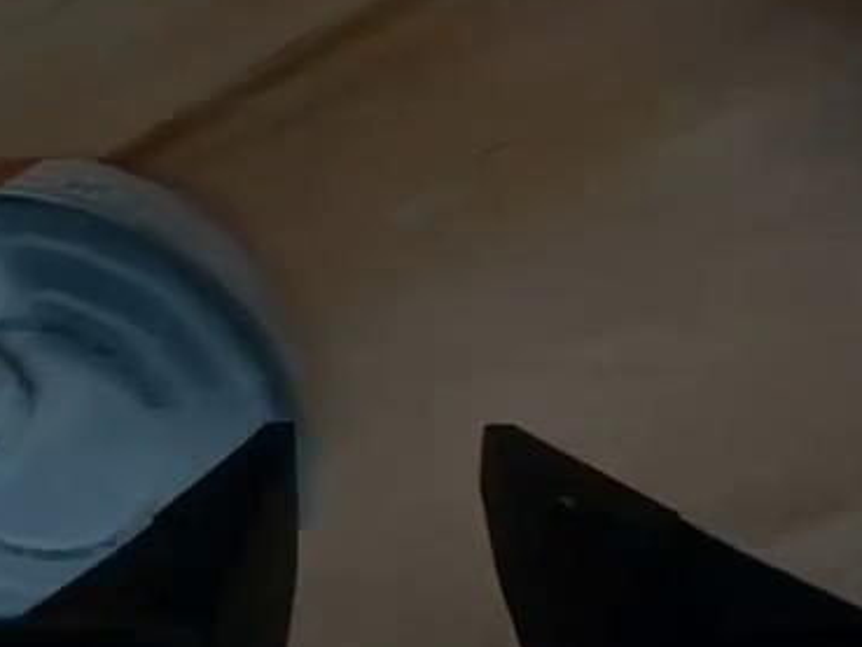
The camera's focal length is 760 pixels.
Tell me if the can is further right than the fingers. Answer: no
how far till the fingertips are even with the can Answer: 30 millimeters
